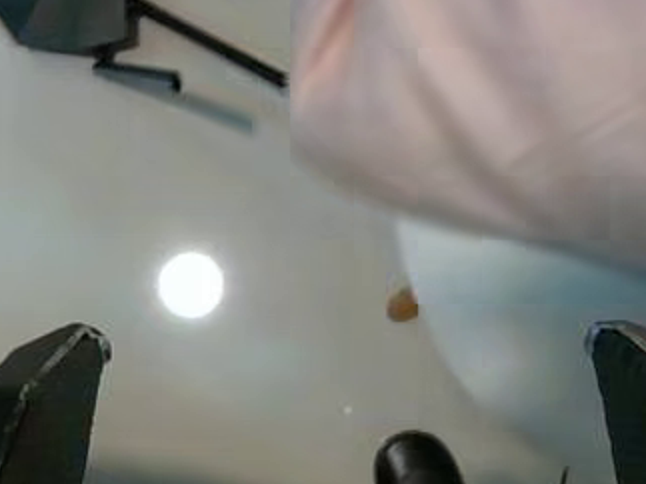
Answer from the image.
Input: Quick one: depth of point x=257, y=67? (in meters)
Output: roughly 0.777 m
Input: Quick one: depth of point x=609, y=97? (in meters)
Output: roughly 0.193 m
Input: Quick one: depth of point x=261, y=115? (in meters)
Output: roughly 0.774 m
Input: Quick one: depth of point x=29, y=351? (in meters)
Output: roughly 0.099 m
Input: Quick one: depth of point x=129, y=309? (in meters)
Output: roughly 0.757 m
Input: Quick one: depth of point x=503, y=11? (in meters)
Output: roughly 0.202 m
